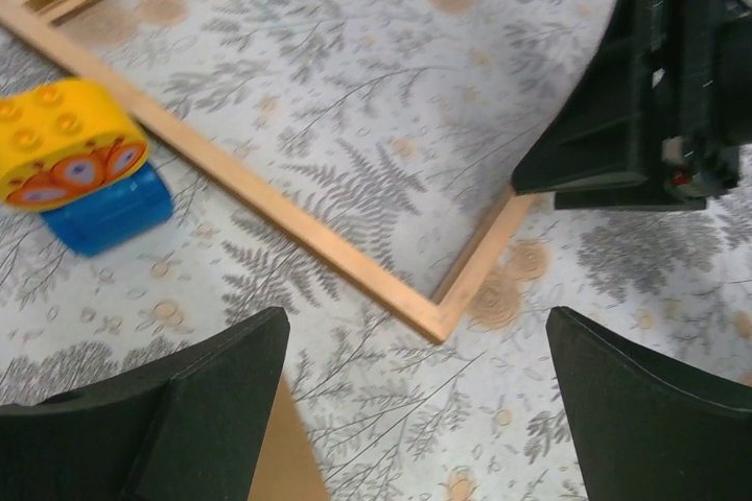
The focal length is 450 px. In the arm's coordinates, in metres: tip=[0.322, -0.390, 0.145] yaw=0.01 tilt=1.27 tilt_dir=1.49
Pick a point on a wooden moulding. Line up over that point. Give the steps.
Wooden moulding: pixel (431, 315)
Spot straight below the gripper: (361, 366)
Offset right in the image ~ 0.036 m
Offset up in the image ~ 0.029 m
Image right, in the arm's axes = (cos(yaw), sin(yaw)) = (cos(0.01), sin(0.01)) = (1.000, 0.010)
Image up, in the arm's axes = (-sin(yaw), cos(yaw)) = (-0.010, 1.000)
Move = offset right * image right + offset up * image up = 0.036 * (1.000, 0.010) + 0.029 * (-0.010, 1.000) = (0.036, 0.029) m
Target = tip + move = (0.322, -0.390) + (0.036, 0.029) = (0.358, -0.361) m
Distance to move = sqrt(0.036**2 + 0.029**2) = 0.046 m
Lined up to begin with (within 0.02 m)? 0.046 >= 0.02, so no
